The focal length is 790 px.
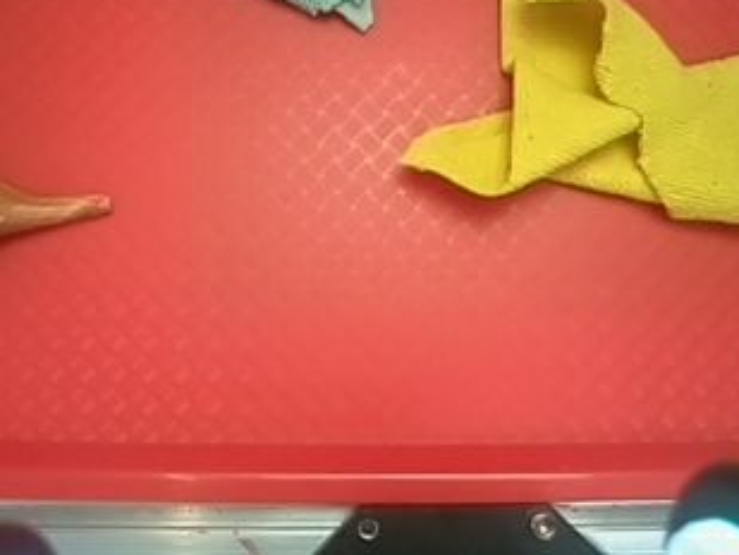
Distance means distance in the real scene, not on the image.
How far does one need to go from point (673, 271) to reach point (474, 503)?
11.1 centimetres

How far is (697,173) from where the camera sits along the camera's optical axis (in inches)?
11.16

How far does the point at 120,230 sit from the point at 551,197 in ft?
0.52

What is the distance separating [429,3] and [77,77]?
0.13m

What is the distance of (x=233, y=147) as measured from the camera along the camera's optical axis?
0.29 m

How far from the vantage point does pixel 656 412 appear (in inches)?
11.10

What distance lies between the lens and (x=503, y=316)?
285mm

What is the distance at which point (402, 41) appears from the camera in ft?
0.96

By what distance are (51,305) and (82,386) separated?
3.2cm

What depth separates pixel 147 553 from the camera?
0.28 meters

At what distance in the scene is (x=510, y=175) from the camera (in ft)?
0.92

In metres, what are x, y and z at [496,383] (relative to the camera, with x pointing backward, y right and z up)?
(-0.283, 0.046, -0.038)

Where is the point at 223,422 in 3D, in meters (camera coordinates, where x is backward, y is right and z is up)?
(-0.282, -0.052, -0.052)

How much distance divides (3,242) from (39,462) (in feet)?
0.27

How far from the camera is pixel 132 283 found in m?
0.29

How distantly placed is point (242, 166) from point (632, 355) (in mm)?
158

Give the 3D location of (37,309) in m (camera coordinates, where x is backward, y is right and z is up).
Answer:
(-0.286, -0.121, -0.012)

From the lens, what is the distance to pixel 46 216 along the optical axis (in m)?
0.28
